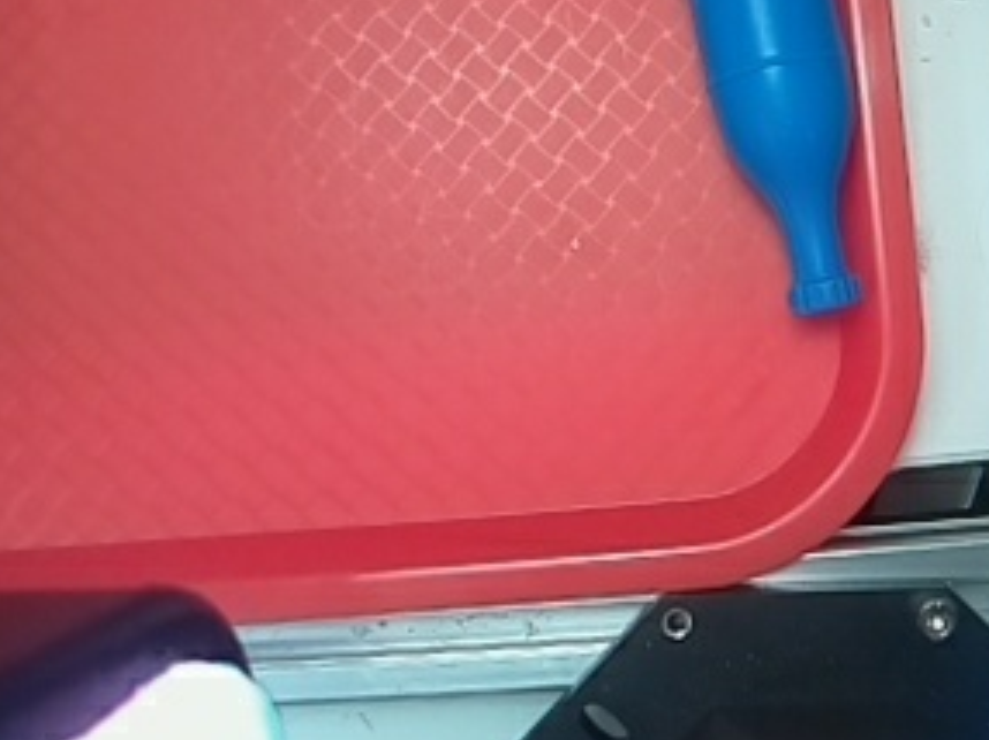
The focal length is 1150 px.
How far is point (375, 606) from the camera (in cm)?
27.6
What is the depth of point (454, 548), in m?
0.28
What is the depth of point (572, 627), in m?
0.28
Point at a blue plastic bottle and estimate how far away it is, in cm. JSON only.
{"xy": [762, 60], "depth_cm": 26.3}
